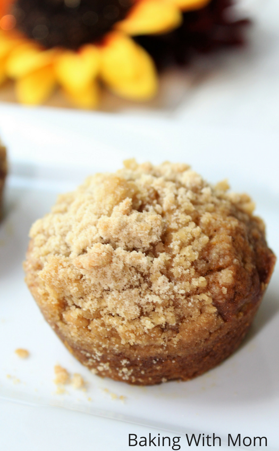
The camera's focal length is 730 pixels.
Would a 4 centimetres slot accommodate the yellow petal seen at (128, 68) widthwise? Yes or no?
Yes.
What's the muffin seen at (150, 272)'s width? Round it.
Approx. 7 centimetres.
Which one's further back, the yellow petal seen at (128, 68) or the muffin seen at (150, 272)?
The yellow petal.
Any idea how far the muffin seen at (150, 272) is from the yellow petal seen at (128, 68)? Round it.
Approx. 14 centimetres.
